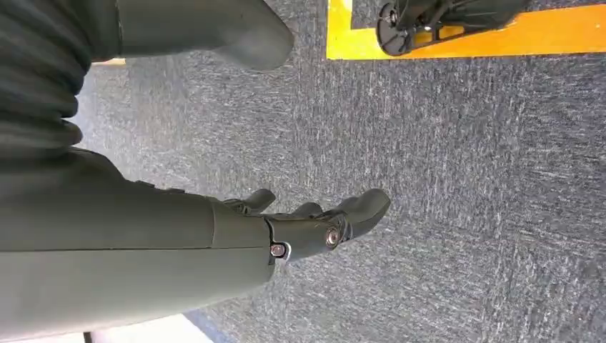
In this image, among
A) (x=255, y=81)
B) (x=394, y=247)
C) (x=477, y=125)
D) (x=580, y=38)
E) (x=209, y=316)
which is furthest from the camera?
(x=209, y=316)

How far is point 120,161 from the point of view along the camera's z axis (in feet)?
5.545

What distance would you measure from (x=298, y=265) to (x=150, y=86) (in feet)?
3.187

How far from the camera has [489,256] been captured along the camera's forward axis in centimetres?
57.0

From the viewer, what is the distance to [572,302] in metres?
0.505

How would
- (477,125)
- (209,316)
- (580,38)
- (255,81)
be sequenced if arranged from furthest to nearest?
1. (209,316)
2. (255,81)
3. (477,125)
4. (580,38)

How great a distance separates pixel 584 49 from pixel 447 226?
1.143 ft

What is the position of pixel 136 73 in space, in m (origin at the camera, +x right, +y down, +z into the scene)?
(-0.742, -0.446, 1.360)

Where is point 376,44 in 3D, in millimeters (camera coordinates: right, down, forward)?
(149, -265, 632)

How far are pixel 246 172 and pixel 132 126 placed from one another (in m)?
0.856

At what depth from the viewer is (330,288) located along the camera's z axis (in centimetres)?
85.3

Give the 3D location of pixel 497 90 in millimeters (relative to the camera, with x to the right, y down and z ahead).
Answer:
(323, -139, 509)

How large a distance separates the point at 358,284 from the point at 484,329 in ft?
0.930

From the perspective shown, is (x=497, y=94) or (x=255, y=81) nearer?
(x=497, y=94)

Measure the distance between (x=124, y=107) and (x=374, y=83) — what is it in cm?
134.5

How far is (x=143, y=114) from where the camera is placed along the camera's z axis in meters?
1.392

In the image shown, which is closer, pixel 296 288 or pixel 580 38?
pixel 580 38

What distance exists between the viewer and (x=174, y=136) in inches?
49.08

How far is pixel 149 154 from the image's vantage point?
1.431 m

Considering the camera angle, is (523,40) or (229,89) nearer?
(523,40)

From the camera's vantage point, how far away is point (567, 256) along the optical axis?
49.6cm

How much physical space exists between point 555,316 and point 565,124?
0.325 metres

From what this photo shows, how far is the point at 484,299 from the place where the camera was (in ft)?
1.949
